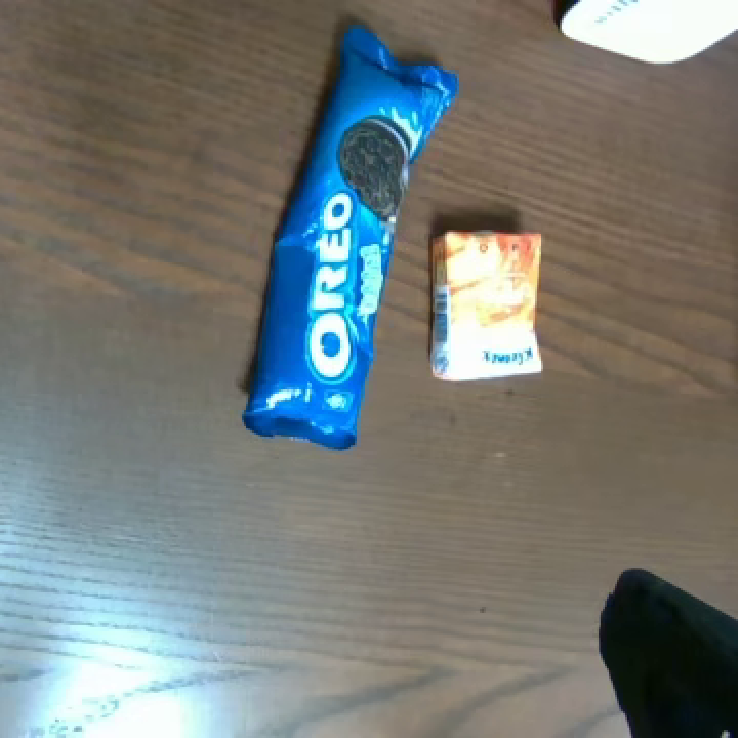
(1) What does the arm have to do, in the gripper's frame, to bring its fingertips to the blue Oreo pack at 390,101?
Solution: right: 4.9 cm; up: 4.9 cm; forward: 26.2 cm
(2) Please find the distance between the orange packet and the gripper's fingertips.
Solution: approx. 27.1 cm
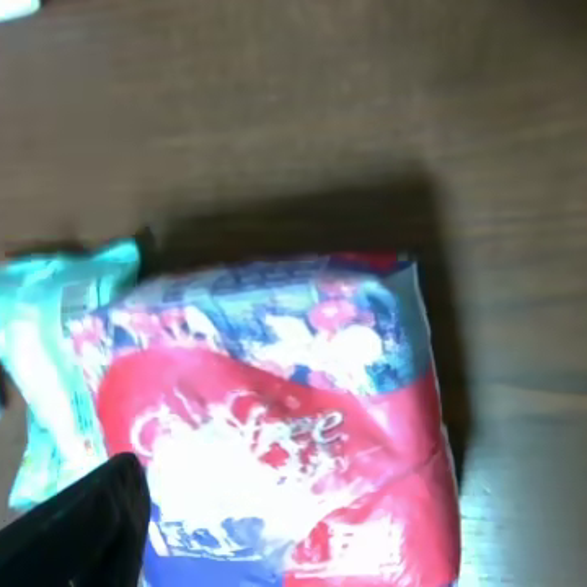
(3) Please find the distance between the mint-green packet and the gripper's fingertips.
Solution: approx. 20.0 cm
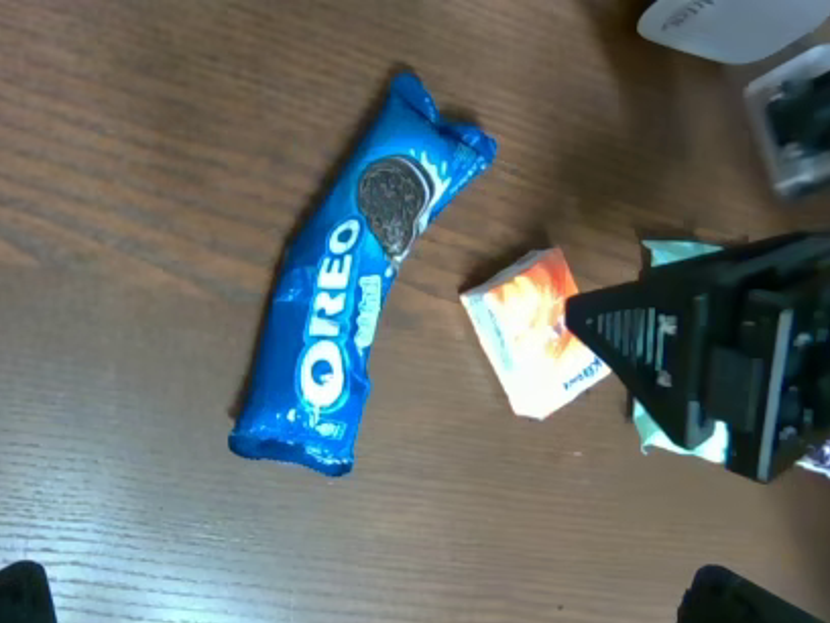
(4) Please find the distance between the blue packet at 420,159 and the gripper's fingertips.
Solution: approx. 24.5 cm
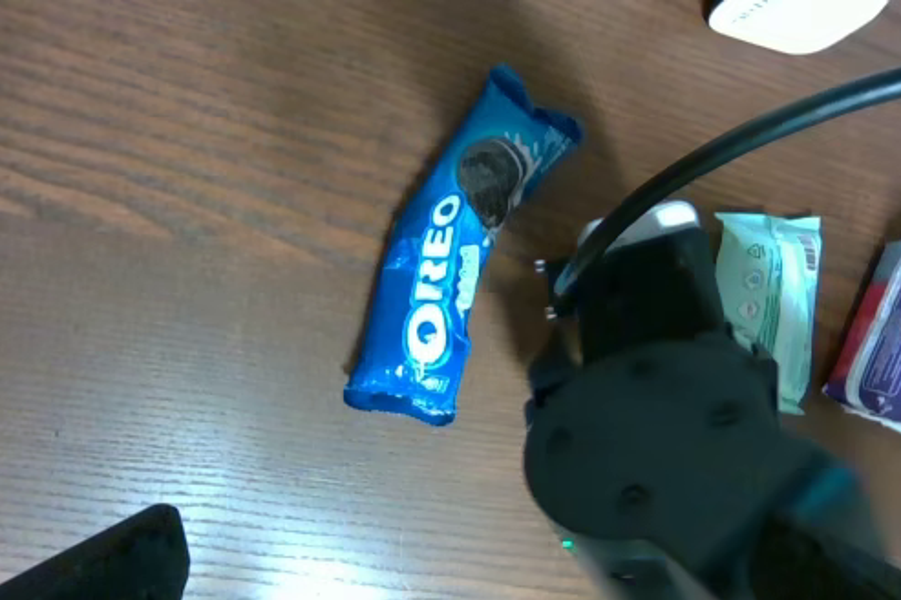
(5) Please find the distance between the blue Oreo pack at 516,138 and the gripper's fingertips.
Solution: approx. 24.7 cm
